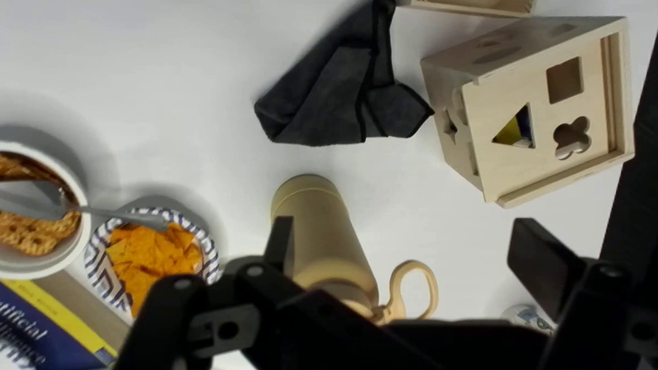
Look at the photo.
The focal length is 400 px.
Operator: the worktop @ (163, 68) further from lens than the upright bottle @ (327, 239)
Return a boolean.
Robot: True
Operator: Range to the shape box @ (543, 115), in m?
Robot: Maybe 0.382 m.
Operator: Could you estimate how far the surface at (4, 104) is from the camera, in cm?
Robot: It's about 42.7 cm away.
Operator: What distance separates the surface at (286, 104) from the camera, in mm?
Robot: The camera is 458 mm from the surface at (286, 104).
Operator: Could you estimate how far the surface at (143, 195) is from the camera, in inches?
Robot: Its depth is about 19.2 in.
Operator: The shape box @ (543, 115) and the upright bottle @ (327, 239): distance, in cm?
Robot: roughly 23.4 cm
